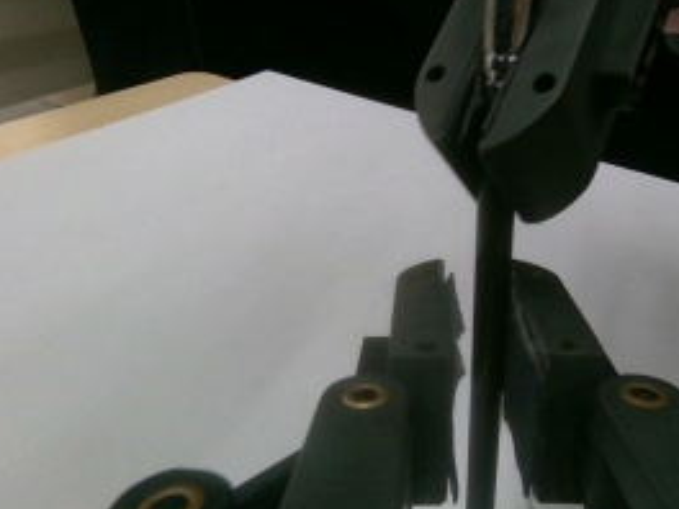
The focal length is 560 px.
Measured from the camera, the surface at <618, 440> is 0.058 m away.
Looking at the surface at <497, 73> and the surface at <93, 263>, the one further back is the surface at <93, 263>.
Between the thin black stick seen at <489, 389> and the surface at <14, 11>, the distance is 1.761 m.
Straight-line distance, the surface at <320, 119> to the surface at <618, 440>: 0.466 m.
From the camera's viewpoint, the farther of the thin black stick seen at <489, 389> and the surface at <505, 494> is the surface at <505, 494>.
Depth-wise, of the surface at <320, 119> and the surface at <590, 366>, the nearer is the surface at <590, 366>.
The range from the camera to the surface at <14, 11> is 1.519 m.
